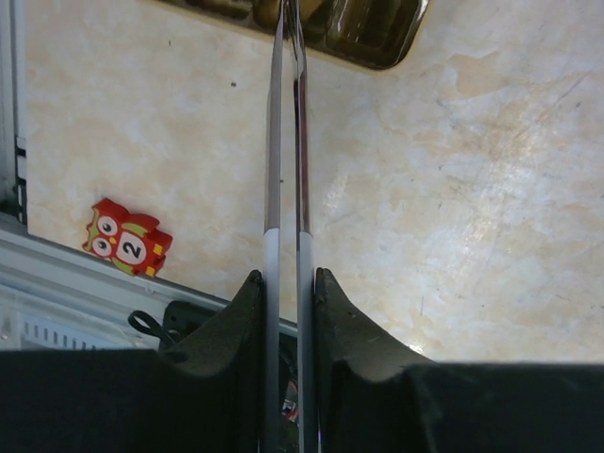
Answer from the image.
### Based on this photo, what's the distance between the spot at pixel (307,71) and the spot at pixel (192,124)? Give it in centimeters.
~9.7 centimeters

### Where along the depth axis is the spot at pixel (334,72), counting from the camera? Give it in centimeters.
~28.3 centimeters

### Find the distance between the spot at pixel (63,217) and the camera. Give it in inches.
~14.3 inches

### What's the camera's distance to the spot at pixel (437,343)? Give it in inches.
~14.4 inches

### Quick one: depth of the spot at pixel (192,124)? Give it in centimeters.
~31.2 centimeters

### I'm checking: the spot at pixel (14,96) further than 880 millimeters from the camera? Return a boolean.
False

